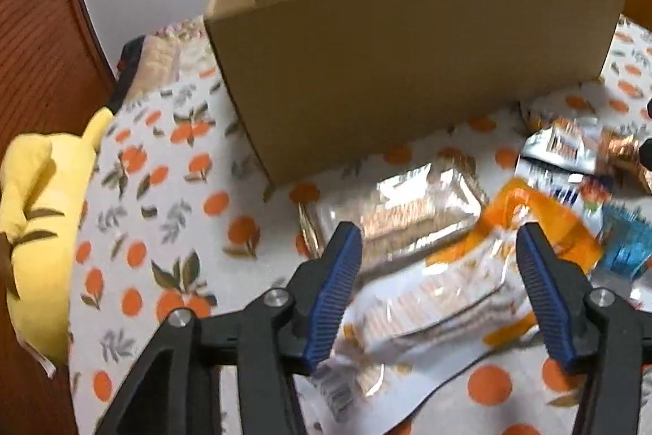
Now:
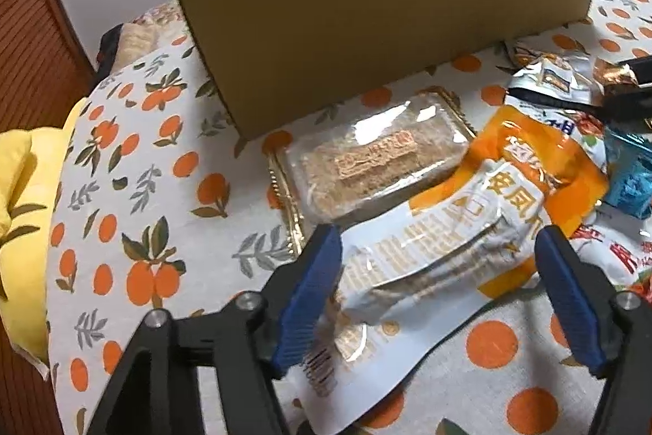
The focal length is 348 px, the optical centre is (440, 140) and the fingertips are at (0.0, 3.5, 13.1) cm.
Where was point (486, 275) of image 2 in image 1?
[488, 328]
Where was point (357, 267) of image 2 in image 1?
[379, 318]
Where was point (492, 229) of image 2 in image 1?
[496, 292]
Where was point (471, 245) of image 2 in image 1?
[477, 304]
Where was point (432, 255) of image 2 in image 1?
[444, 311]
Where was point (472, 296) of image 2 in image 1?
[475, 345]
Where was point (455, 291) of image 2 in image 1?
[461, 341]
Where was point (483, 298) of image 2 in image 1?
[485, 347]
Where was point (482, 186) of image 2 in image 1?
[490, 253]
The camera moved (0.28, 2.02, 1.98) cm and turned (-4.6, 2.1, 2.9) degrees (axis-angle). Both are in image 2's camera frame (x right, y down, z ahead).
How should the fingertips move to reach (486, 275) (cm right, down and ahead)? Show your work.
Match in image 1: (488, 328)
Lens distortion: too large to triangulate
Estimated depth ≈ 12.8 cm
Right of the camera ≈ 1.8 cm
Down from the camera ≈ 5.3 cm
Offset = (right, down, depth) − fingertips = (1.8, 5.3, 12.8) − (0.0, 3.5, 13.1) = (1.8, 1.8, -0.3) cm
Between the fingers? maybe
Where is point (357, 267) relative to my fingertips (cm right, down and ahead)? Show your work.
Match in image 1: (379, 318)
Lens distortion: too large to triangulate
Estimated depth ≈ 12.0 cm
Right of the camera ≈ -3.1 cm
Down from the camera ≈ 4.7 cm
Offset = (right, down, depth) − fingertips = (-3.1, 4.7, 12.0) − (0.0, 3.5, 13.1) = (-3.1, 1.2, -1.1) cm
Between the fingers? maybe
